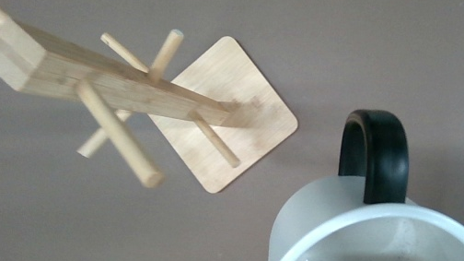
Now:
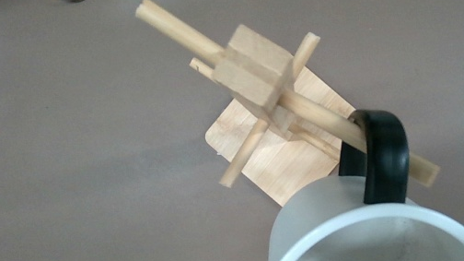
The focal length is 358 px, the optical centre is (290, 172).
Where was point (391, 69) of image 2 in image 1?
[333, 76]
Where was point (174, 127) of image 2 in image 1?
hidden
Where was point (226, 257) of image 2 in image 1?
[147, 221]
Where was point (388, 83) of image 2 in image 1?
[328, 89]
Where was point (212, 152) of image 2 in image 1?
[151, 121]
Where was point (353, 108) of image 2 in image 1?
[286, 106]
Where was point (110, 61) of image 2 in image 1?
[74, 17]
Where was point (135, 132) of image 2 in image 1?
hidden
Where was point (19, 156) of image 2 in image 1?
out of view
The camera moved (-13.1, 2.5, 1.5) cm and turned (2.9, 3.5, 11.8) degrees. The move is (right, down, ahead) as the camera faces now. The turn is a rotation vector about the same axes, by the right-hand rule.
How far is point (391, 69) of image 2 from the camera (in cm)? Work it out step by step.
Match in image 1: (333, 76)
Lens distortion: small
With the camera's turn undone = (333, 76) rotated by (-2.9, -3.5, -11.8) degrees = (292, 91)
Parallax in x = 292 − 391 = -99 px
Pixels from centre = 292 − 290 = 2 px
Depth = (focal length × move right − pixels from centre × move ahead) ÷ parallax = (358 × (-13.1) − 2 × 1.5) ÷ (-99) = (-4689.8 − 3) ÷ (-99) = -4692.8 ÷ (-99) = 47.4 cm
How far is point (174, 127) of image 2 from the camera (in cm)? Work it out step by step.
Match in image 1: hidden, so can't triangulate
Estimated depth ≈ 48.2 cm
